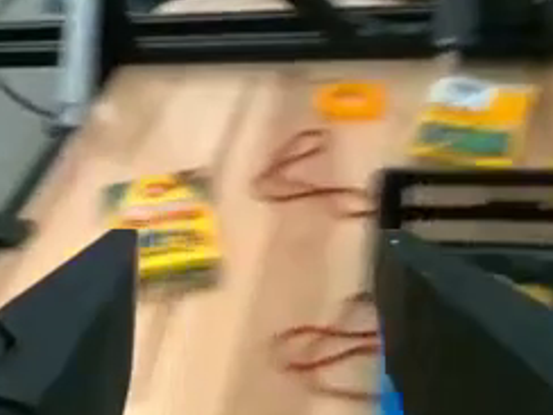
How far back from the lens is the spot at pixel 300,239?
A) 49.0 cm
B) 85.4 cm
A)
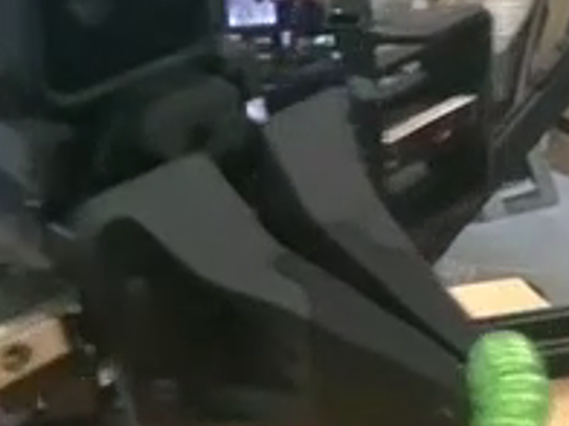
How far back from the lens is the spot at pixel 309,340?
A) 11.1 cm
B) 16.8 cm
B)
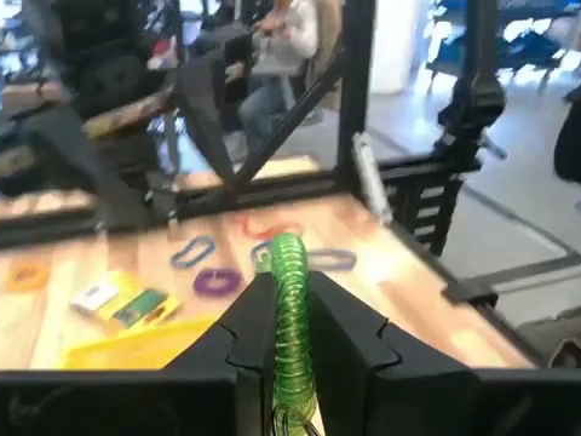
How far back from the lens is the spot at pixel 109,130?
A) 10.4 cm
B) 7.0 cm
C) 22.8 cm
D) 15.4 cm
C)
